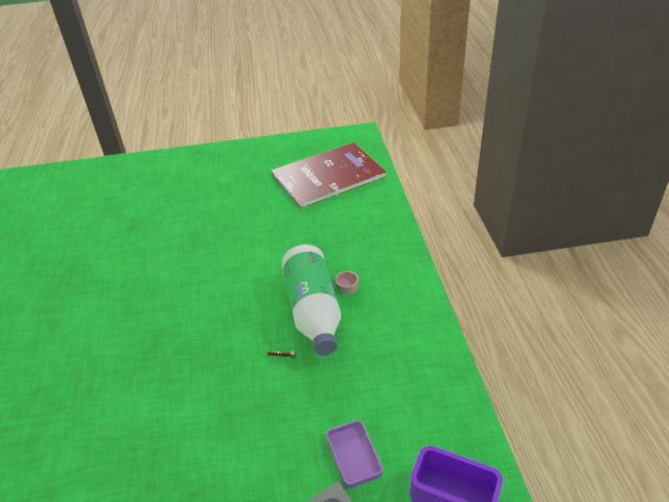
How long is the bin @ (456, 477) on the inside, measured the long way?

79 mm.

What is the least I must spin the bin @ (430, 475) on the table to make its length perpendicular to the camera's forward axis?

24 degrees.

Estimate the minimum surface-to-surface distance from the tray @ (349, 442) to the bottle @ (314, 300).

100 mm.

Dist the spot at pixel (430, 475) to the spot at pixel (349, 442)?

99 mm.

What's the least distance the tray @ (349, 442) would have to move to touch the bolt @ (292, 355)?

122 mm.

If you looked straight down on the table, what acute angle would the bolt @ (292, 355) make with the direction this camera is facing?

80 degrees.

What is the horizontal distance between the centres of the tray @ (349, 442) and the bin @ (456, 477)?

119 mm.

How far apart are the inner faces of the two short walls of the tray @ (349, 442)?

69 mm.

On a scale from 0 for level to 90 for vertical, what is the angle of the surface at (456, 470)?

89 degrees.

